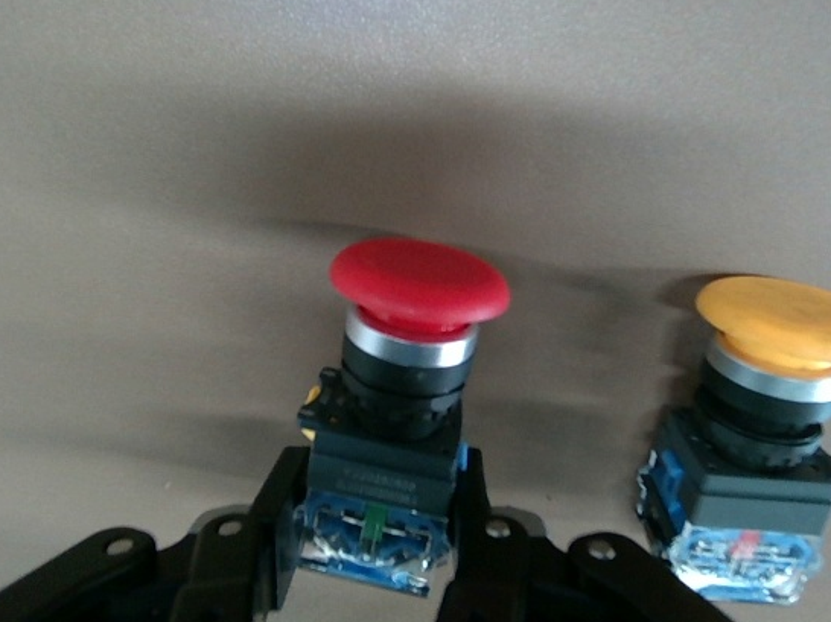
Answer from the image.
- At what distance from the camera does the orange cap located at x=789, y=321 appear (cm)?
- Roughly 13.1 centimeters.
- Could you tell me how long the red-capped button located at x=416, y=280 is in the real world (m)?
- Probably 0.039 meters.
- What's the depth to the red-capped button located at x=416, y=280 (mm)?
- Its depth is about 122 millimeters.
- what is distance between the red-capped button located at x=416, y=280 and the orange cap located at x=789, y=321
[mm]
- I get 84 millimeters.
